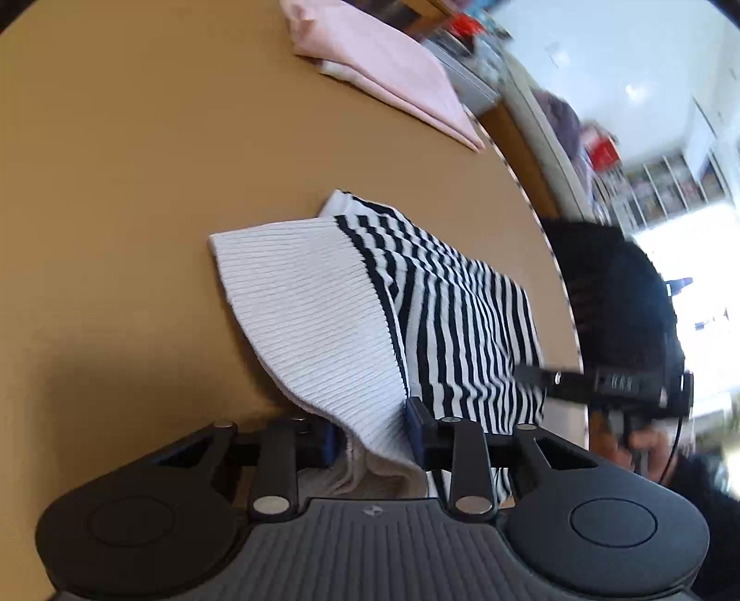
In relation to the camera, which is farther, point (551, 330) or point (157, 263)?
point (551, 330)

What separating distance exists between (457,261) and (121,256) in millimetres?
202

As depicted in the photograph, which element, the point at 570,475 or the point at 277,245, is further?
the point at 277,245

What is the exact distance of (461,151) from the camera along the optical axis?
1.083ft

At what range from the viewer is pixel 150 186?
111 mm

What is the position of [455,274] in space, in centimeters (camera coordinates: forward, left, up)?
(22.5, -5.8, 3.5)

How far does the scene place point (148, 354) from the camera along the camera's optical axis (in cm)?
10.0

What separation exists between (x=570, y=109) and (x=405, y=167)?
1.72 m

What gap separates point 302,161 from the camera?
6.71 inches

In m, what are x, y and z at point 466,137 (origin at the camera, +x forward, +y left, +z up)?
(0.348, -0.113, 0.218)

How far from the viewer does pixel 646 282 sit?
2.743 feet

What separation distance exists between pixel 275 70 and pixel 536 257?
34.9 centimetres

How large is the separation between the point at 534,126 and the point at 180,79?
54.54 inches

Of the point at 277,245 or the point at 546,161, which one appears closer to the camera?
the point at 277,245

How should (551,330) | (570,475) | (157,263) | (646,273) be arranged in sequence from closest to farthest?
1. (570,475)
2. (157,263)
3. (551,330)
4. (646,273)

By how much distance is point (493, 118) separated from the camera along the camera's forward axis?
1178 millimetres

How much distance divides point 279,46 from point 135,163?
0.16 metres

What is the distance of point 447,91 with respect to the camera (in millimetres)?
349

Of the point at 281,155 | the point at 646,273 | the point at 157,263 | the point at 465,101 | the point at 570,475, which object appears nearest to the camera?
the point at 570,475

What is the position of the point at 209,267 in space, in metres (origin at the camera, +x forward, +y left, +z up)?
(0.123, 0.061, 0.023)

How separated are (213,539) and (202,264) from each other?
10.2 centimetres

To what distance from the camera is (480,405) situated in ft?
0.67

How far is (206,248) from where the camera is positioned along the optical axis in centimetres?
12.4
